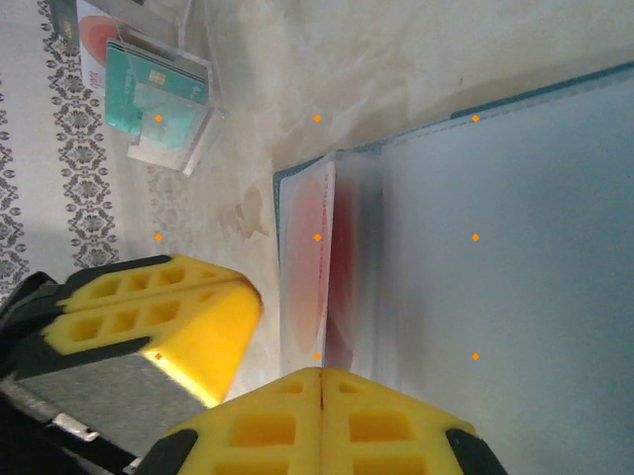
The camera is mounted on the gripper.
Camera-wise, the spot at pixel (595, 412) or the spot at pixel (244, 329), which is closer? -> the spot at pixel (595, 412)
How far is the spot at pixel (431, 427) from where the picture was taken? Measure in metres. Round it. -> 0.06 m
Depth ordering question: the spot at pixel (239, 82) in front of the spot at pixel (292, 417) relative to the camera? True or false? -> false
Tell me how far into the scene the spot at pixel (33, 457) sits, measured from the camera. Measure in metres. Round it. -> 0.12 m
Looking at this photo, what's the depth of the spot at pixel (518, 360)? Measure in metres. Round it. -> 0.08 m
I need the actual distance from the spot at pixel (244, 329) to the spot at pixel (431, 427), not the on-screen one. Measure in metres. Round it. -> 0.08 m
